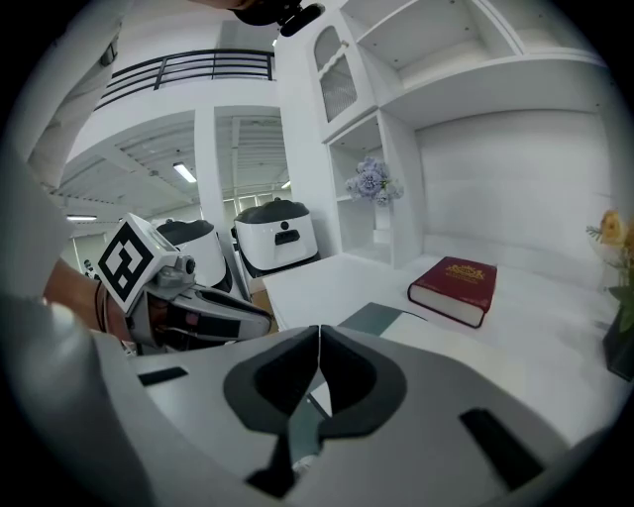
### Depth reading at the surface at 406,341? No need to be exact.
The camera's distance to the surface at 406,341 comes out to 8 in.

### Which sits in front relative to the camera, the notebook or the surface at 184,228? Write "n/a" for anything that's not in the picture.
Weighing the notebook against the surface at 184,228 for camera distance, the nearer is the notebook.

